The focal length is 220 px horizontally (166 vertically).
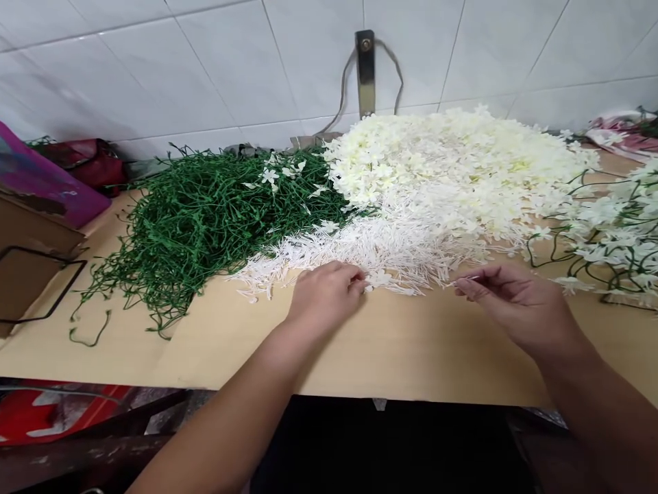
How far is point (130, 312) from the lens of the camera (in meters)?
0.372

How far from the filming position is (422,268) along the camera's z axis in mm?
288

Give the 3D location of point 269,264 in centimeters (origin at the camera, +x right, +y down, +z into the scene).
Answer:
(-9.3, 3.8, 34.6)

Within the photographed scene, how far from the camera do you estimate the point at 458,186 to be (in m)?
0.345

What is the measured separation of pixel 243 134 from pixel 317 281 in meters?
0.552

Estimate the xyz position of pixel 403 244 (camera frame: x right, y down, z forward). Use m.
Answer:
(0.108, -0.004, 0.304)

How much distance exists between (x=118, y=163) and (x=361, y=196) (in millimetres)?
681

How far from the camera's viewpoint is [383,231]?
0.312 meters

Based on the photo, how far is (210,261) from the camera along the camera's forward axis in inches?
14.17

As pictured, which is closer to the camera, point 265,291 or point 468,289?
point 468,289

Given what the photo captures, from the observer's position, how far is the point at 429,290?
0.273 metres

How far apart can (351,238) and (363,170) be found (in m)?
0.149

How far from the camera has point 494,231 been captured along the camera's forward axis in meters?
0.312

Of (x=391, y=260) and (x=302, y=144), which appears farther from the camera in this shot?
(x=302, y=144)

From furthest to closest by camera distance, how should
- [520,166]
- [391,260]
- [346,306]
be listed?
1. [520,166]
2. [391,260]
3. [346,306]

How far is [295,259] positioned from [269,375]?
0.650 ft

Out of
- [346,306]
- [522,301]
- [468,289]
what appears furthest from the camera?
[346,306]

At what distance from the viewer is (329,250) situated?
34.1 cm

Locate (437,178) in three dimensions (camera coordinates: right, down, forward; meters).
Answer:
(0.184, -0.153, 0.353)

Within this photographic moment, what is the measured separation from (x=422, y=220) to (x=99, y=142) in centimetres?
81.3

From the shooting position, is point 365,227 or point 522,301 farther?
point 365,227

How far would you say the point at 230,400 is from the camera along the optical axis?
17.8 centimetres

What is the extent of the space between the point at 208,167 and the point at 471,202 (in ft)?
1.441
